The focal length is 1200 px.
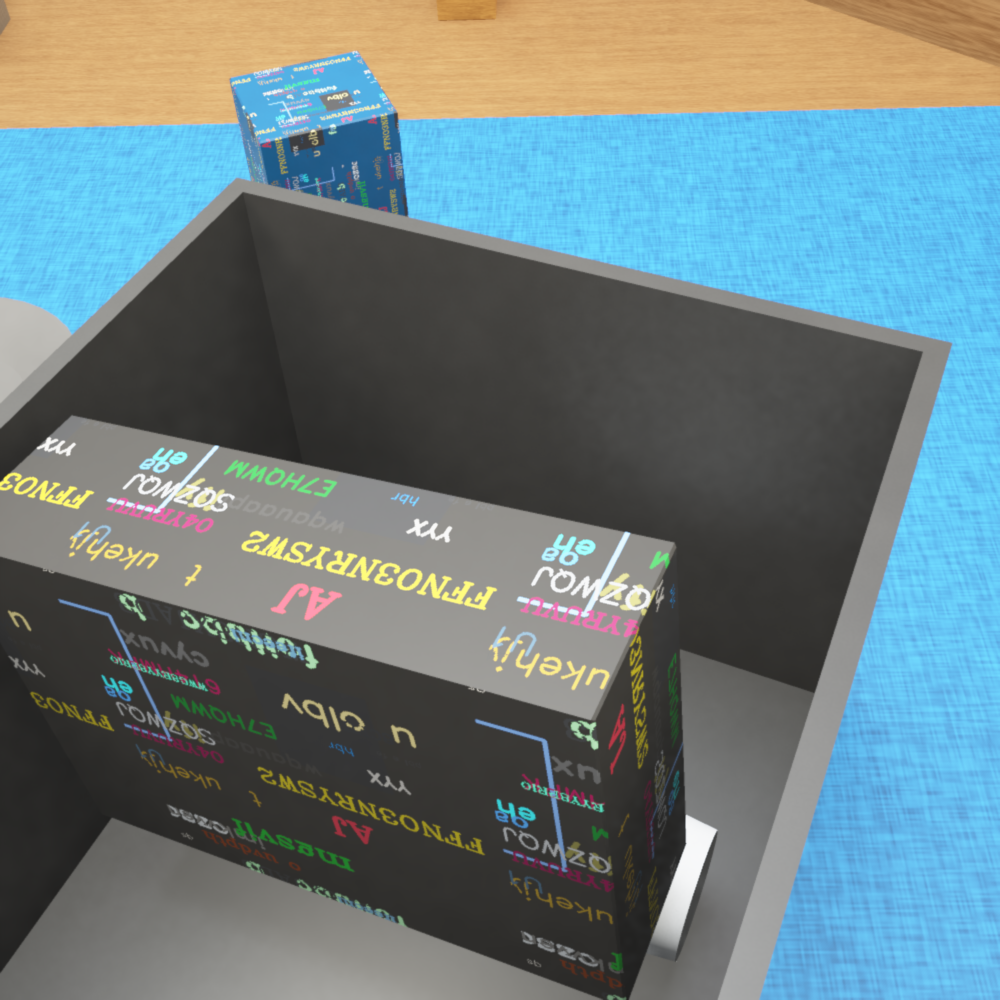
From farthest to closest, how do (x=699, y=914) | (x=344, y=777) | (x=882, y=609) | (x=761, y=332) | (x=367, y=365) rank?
(x=882, y=609) > (x=367, y=365) > (x=699, y=914) > (x=761, y=332) > (x=344, y=777)

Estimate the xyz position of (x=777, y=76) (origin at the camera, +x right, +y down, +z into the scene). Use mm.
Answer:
(625, -954, 2713)

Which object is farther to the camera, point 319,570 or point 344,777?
point 344,777

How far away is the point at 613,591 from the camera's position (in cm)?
33.0

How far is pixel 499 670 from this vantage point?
0.314 metres

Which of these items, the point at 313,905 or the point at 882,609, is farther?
the point at 882,609

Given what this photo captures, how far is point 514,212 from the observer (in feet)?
2.878

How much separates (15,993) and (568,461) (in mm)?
324

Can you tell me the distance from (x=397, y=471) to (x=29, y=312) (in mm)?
331

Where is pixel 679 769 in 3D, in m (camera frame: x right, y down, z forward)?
(0.060, 0.090, 0.404)

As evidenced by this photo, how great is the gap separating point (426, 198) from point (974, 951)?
0.622 m

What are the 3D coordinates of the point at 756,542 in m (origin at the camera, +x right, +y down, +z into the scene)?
(0.113, 0.019, 0.528)

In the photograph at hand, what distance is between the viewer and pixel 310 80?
609mm

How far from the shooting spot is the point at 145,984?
0.500m

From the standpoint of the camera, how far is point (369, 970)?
1.643ft

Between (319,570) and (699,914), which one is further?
(699,914)

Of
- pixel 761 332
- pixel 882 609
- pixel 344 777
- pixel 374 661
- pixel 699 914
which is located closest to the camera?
pixel 374 661

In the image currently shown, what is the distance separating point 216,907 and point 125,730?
0.140 meters

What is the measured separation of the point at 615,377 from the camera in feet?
1.623

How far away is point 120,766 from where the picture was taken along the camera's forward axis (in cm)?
44.3

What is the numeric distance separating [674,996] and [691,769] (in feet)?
0.346

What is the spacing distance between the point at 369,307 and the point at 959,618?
33.8 centimetres

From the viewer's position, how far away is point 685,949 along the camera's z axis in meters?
0.502
